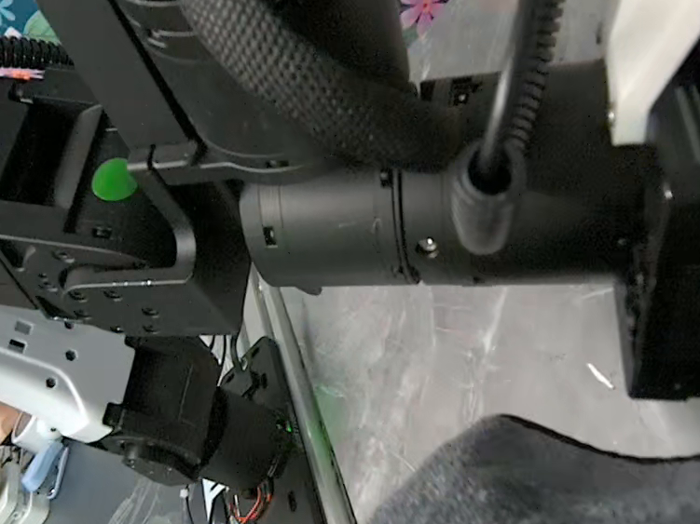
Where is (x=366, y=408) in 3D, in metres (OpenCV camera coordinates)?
(0.011, 0.097, 0.438)

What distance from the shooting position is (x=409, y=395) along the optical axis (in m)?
0.417

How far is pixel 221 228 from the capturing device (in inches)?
7.27

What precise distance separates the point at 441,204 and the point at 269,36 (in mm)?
60

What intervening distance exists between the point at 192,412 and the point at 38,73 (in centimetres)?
24.4

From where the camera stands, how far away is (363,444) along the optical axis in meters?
0.427

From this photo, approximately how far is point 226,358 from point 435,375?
0.804 feet

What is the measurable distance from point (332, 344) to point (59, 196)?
32.8 centimetres

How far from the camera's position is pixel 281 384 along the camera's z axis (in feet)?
1.657

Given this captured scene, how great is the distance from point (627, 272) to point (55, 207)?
0.155m

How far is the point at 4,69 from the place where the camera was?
20.3 centimetres

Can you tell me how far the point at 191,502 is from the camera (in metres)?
0.518

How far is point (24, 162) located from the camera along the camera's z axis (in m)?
0.187

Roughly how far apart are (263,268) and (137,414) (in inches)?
9.05

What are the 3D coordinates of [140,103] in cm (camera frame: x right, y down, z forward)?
(-4.9, -3.4, 14.5)

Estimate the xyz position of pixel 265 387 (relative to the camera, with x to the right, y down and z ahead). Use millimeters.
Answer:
(-71, 99, 511)

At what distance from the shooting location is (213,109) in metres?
0.142

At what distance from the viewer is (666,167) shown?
4.97 inches
